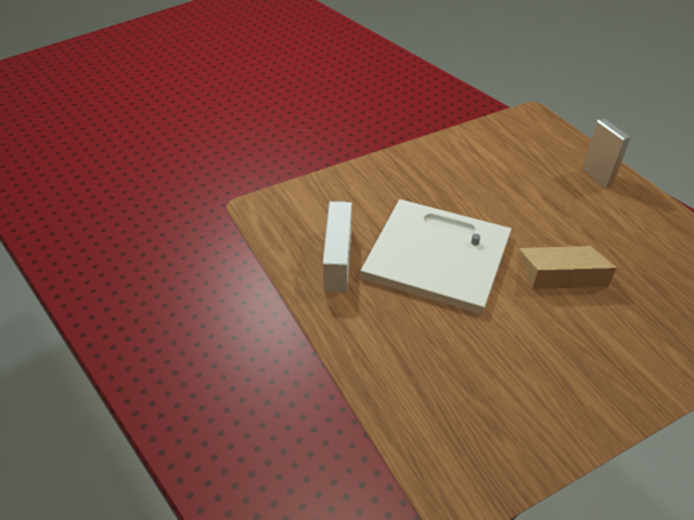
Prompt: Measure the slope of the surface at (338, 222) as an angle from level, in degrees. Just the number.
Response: 0

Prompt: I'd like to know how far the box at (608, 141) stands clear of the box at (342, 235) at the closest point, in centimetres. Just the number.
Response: 25.8

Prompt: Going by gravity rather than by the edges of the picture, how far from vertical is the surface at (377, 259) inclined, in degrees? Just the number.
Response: 90

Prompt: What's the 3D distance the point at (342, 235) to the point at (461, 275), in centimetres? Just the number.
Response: 10.8

